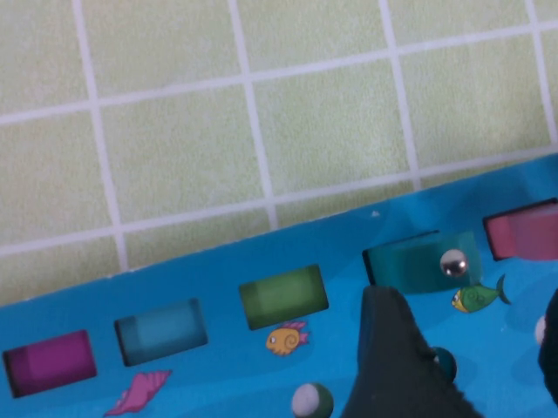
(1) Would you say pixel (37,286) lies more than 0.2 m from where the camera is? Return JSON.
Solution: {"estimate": false}
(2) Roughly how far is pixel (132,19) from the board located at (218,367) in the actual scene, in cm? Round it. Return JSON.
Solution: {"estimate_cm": 11}
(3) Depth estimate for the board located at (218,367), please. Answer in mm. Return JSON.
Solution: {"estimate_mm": 160}
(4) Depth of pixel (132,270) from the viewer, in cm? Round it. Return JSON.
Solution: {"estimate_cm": 16}
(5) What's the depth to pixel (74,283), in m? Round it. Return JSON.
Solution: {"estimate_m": 0.17}
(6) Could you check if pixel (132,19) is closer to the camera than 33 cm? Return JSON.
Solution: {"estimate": true}
